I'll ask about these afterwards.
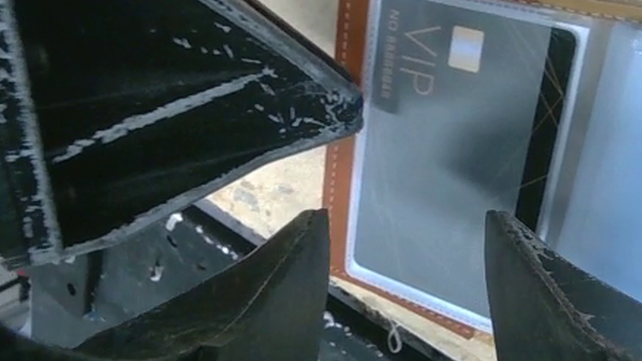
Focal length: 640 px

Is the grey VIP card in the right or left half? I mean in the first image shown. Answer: Right.
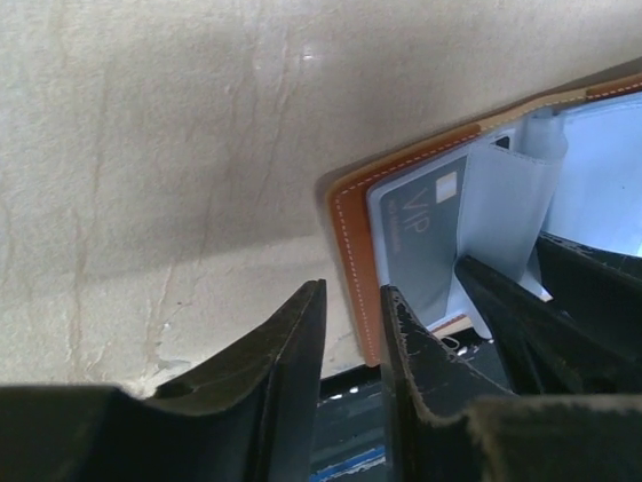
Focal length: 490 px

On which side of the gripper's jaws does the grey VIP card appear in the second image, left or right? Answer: Right.
